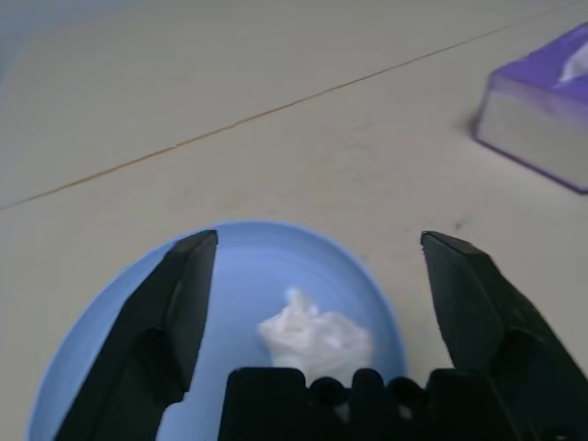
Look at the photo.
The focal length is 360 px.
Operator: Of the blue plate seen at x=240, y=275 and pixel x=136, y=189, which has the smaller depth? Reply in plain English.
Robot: The nearer to the camera, of the blue plate seen at x=240, y=275 and pixel x=136, y=189, is the blue plate seen at x=240, y=275.
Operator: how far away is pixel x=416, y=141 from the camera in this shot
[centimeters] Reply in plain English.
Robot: Looking through the camera, pixel x=416, y=141 is about 33.6 cm away.
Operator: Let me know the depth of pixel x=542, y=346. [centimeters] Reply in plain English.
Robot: Seen from the camera, pixel x=542, y=346 lies at a depth of 7.1 cm.
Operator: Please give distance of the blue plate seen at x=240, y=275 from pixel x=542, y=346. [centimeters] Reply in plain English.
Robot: In the real scene, the blue plate seen at x=240, y=275 and pixel x=542, y=346 are separated by 20.1 cm, point to point.
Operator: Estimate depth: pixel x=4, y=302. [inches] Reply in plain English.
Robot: Pixel x=4, y=302 is at a depth of 11.5 in.
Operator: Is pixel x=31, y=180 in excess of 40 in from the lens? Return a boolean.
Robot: false
